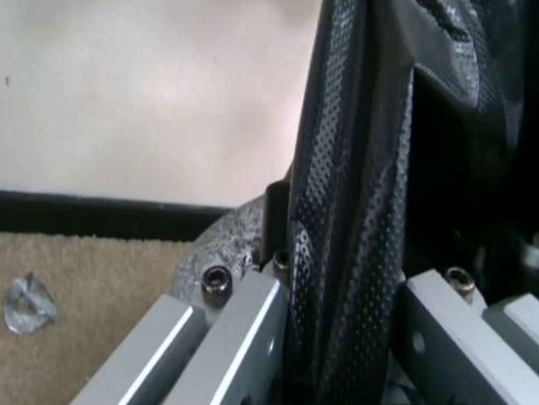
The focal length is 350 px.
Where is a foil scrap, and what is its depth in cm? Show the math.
Pixel: (27, 303)
Endpoints: (14, 279), (38, 329)
Apparent span = sqrt((38 - 14)^2 + (329 - 279)^2) = 55 px
True span ≈ 6.1 cm
Depth = focal length * true span / apparent span = 350 * 6.1 / 55 = 38.8 cm
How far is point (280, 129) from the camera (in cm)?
47.1
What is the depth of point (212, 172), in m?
0.478
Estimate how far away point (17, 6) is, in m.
0.327
